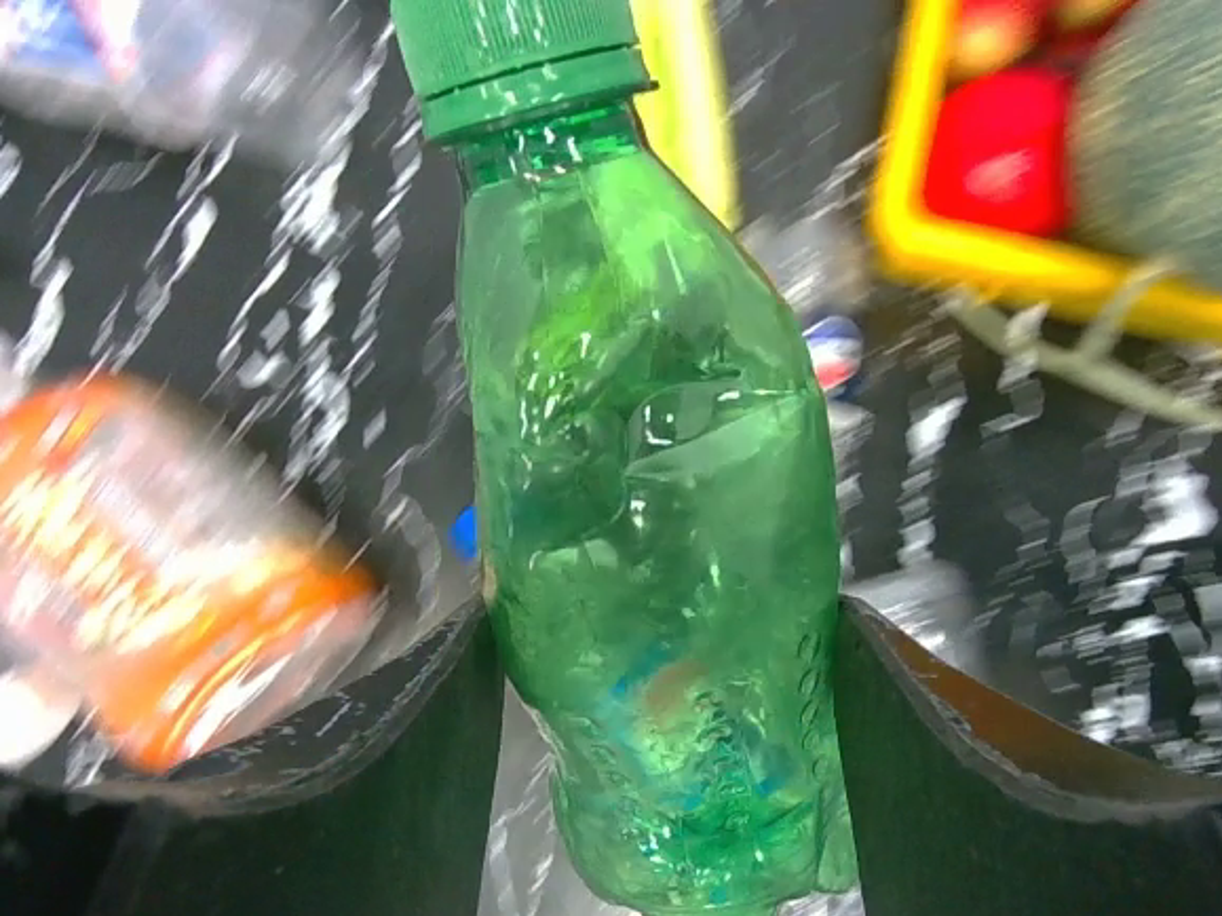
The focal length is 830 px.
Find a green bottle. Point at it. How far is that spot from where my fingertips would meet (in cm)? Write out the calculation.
Where the fingertips would meet: pixel (673, 623), depth ≈ 14.9 cm
Green bottle: pixel (634, 444), depth ≈ 11.4 cm
Ahead = object depth − fingertip depth = 11.4 − 14.9 = -3.5 cm
Right of the fingertips ≈ -0.5 cm
Down from the fingertips ≈ -2.9 cm
Total distance = √(ahead² + right² + down²) = √((-3.5)² + (-0.5)² + (-2.9)²) = 4.6 cm
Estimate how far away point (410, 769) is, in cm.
7.5
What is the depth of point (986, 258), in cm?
34.6
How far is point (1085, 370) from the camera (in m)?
0.373
